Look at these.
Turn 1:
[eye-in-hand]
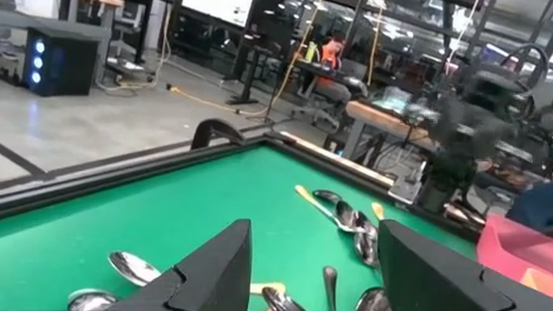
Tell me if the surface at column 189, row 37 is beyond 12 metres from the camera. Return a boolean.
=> false
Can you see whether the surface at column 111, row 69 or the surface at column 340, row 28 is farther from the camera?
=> surface at column 340, row 28
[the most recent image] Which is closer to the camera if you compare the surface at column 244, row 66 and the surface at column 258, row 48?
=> surface at column 258, row 48
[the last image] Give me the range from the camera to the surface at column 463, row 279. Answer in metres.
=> 0.07
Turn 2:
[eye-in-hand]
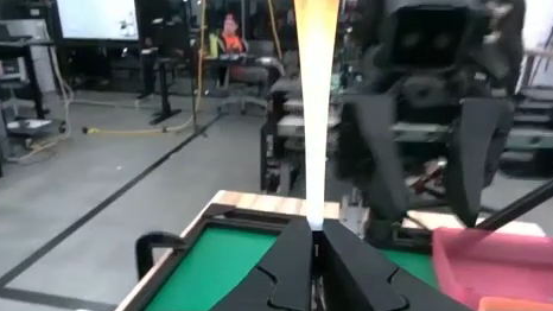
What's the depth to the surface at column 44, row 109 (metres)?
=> 4.42
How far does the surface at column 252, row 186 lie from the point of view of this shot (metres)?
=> 2.92
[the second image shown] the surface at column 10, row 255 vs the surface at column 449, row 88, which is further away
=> surface at column 10, row 255
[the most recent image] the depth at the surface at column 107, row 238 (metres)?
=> 2.23
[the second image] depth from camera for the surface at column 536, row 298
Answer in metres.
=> 0.60
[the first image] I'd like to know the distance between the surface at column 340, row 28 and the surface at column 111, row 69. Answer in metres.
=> 2.60
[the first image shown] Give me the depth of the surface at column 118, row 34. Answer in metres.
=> 4.58
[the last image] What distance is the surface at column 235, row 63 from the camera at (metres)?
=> 4.16
